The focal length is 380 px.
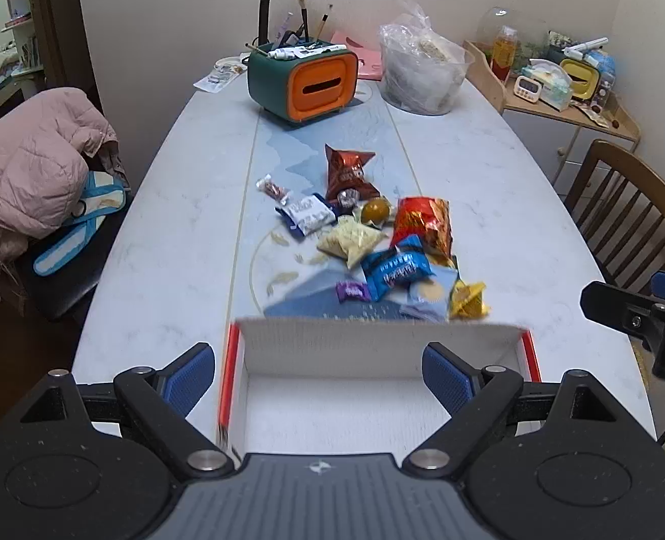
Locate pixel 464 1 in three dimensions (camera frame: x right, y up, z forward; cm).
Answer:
(42.6, 83.8, 92.2)

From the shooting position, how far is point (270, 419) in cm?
36.9

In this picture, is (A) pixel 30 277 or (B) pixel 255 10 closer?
(A) pixel 30 277

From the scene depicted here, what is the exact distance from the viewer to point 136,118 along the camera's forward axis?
3.863 feet

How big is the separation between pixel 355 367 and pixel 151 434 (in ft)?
1.082

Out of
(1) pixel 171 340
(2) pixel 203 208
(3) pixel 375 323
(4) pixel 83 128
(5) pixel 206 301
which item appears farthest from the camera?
(4) pixel 83 128

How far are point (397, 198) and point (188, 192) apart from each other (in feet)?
1.127

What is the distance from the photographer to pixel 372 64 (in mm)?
979

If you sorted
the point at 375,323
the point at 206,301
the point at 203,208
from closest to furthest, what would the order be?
the point at 375,323 → the point at 206,301 → the point at 203,208

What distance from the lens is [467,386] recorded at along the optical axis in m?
0.100

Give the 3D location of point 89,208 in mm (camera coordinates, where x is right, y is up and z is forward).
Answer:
(-693, 173, 919)

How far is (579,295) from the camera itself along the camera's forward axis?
1.676ft

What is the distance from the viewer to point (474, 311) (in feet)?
1.505

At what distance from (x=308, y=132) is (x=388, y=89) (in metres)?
0.258

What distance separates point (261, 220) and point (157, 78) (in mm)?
911

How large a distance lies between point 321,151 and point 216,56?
2.232ft

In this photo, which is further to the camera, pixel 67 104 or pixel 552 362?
pixel 67 104

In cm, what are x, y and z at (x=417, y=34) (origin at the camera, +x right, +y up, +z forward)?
(19.8, 53.3, 72.9)

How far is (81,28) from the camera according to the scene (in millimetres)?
1839

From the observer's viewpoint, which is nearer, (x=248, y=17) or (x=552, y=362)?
(x=552, y=362)

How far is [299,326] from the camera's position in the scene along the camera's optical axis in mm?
328

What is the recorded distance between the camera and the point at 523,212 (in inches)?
24.44

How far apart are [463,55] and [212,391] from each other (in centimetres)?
86.8
